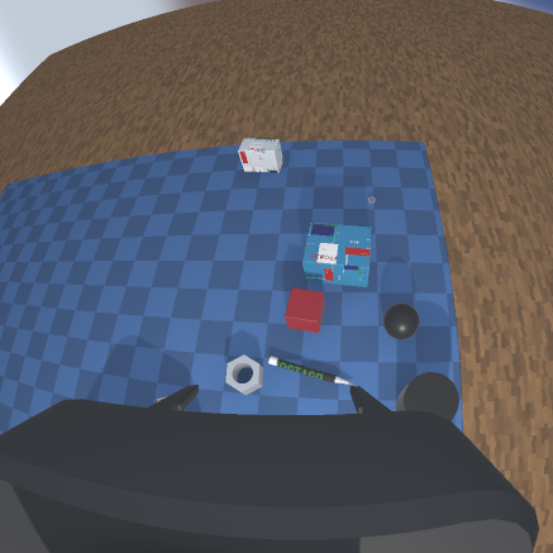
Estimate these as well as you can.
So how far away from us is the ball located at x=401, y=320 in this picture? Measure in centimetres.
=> 36.2cm
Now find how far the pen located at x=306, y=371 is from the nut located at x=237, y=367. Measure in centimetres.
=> 8.1cm
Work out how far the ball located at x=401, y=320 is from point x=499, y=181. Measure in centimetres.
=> 151.3cm
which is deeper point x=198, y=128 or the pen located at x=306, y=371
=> Point x=198, y=128
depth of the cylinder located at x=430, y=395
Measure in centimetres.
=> 30.8cm
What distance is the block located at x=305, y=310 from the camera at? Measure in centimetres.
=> 39.1cm
